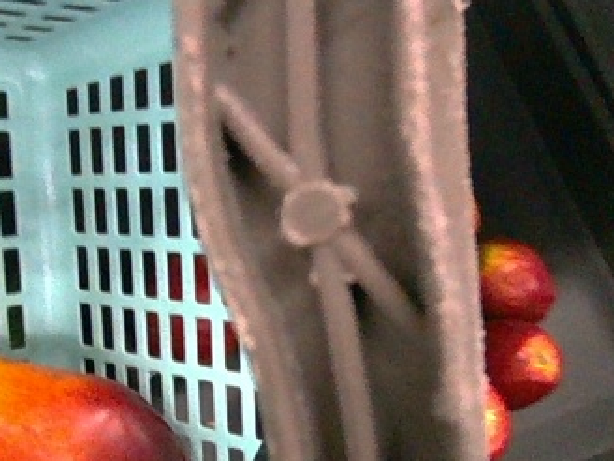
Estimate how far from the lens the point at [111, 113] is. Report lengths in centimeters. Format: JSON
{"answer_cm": 31.3}
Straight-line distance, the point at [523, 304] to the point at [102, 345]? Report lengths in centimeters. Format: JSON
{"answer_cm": 39.9}
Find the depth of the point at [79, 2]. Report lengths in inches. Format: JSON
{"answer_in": 10.9}
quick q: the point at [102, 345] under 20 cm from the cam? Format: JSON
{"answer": false}
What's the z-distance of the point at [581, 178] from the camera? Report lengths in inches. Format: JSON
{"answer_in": 30.3}
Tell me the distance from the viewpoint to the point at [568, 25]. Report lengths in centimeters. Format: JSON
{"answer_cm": 75.4}
